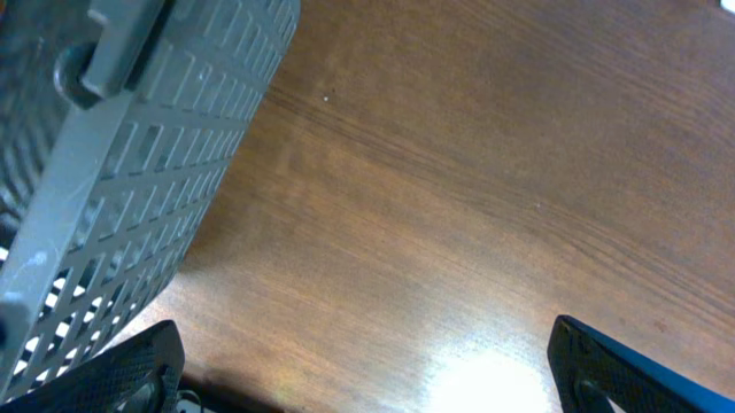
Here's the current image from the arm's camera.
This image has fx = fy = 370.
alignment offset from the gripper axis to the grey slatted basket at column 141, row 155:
left: 11.2 centimetres, up: 1.5 centimetres
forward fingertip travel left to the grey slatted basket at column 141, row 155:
10.4 centimetres
